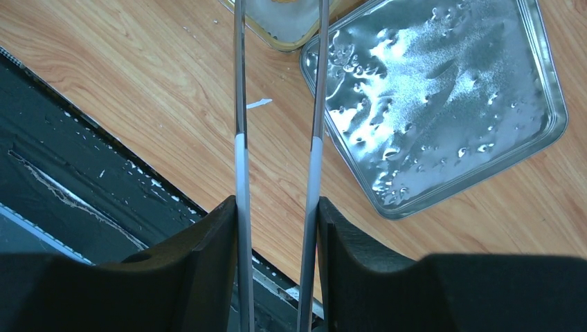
### Nearer to camera: point (331, 280), or point (507, 297)?
Point (507, 297) is the nearer one.

### What's the range from the camera to point (358, 215)?
Around 29.7 centimetres.

### Let me know the depth of point (134, 153).
The camera is 27.7 centimetres from point (134, 153).

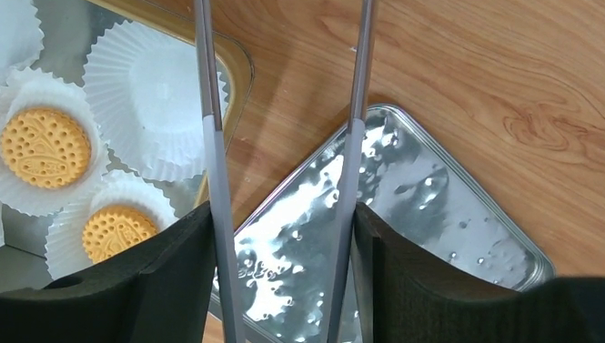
### Nearer to camera: point (146, 15), or point (584, 236)?
Point (146, 15) is the nearer one.

### What's the range from the camera to point (263, 101)?
Around 22.9 centimetres.

### Let me know the depth of point (292, 225).
The camera is 26.0 centimetres from point (292, 225).

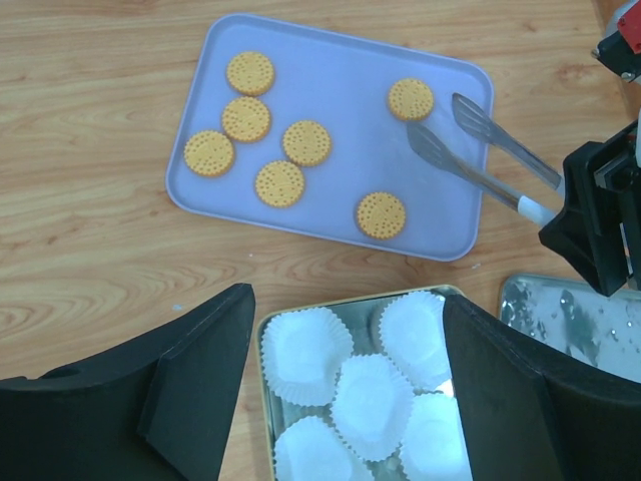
### Nearer to camera: point (607, 269), or point (627, 186)?
Point (627, 186) is the nearer one.

### What's the range from the camera to point (142, 64)?
Around 46.1 centimetres.

### Let me know the depth of point (546, 212).
The camera is 32.0 centimetres from point (546, 212).

